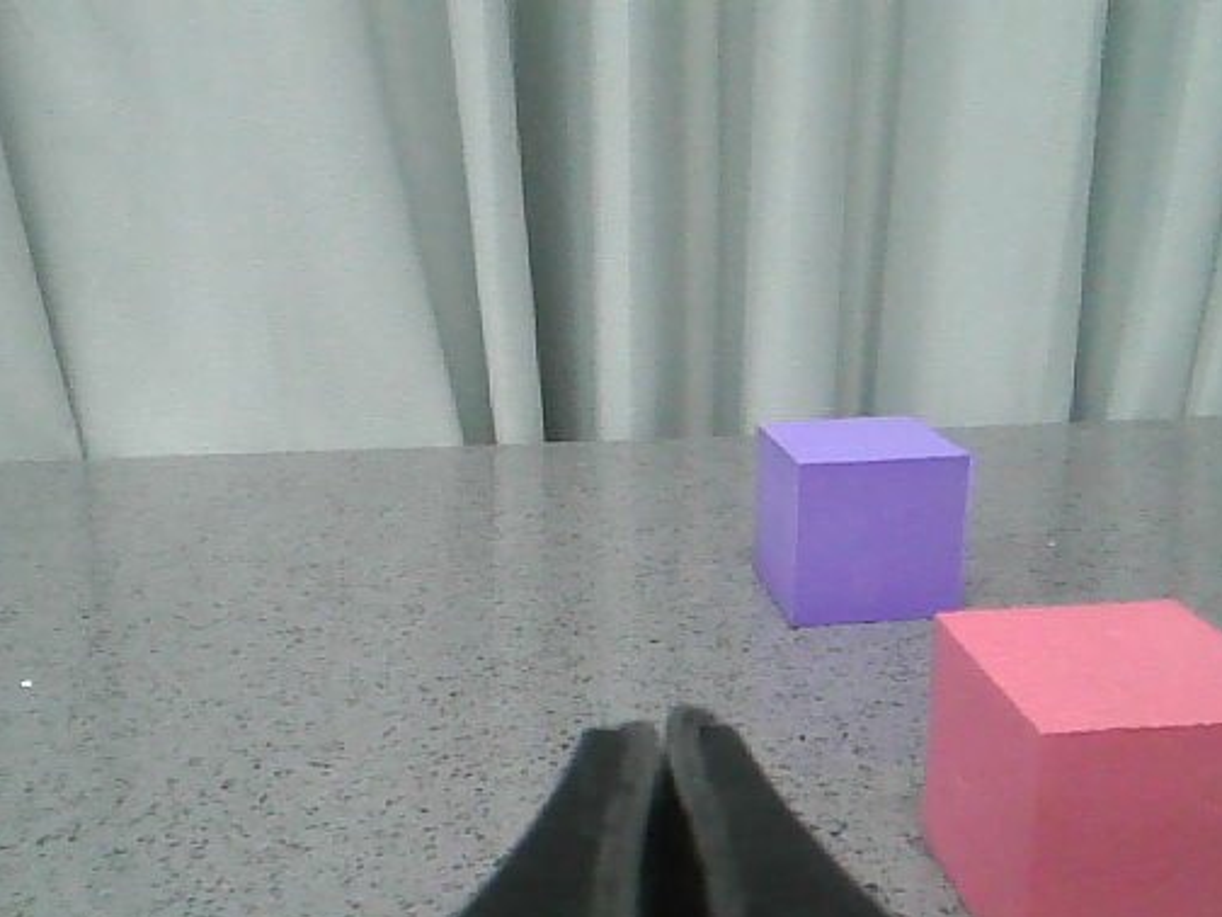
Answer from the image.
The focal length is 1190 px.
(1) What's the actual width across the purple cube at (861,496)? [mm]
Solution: 76mm
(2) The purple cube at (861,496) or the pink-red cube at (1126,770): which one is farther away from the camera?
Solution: The purple cube
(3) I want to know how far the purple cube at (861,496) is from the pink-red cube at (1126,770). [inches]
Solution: 7.2in
